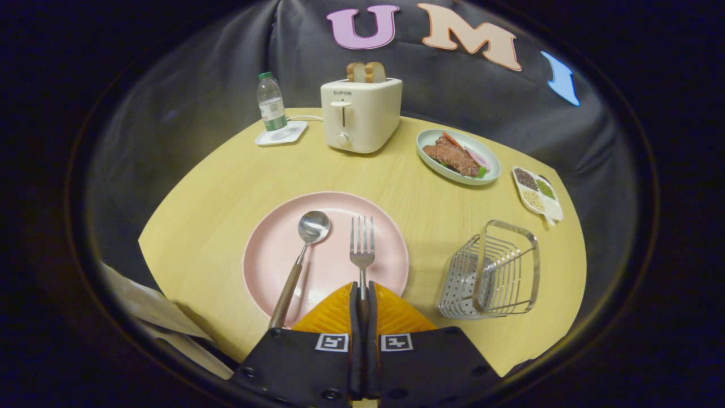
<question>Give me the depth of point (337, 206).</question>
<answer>Approximately 27.3 centimetres</answer>
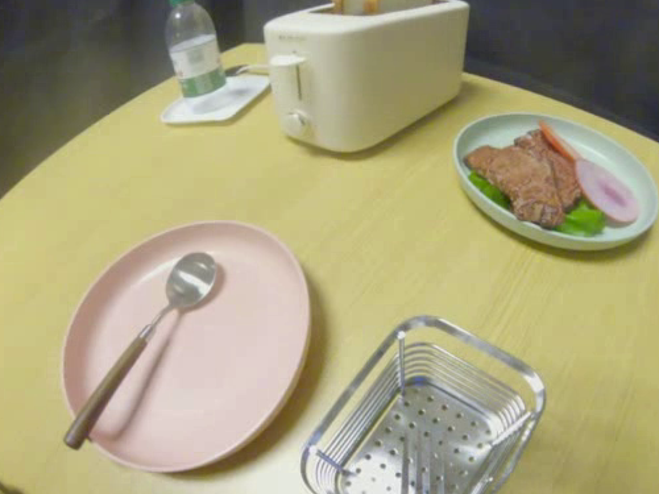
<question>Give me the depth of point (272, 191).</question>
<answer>Approximately 42.5 centimetres</answer>
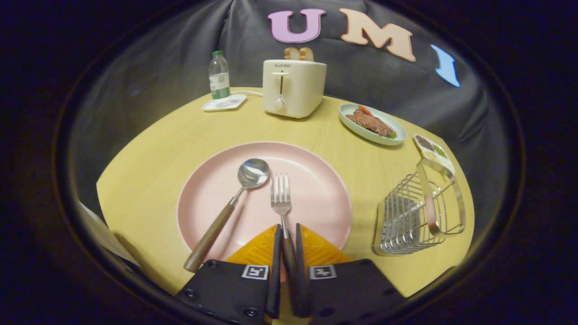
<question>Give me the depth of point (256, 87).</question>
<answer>Approximately 57.9 centimetres</answer>
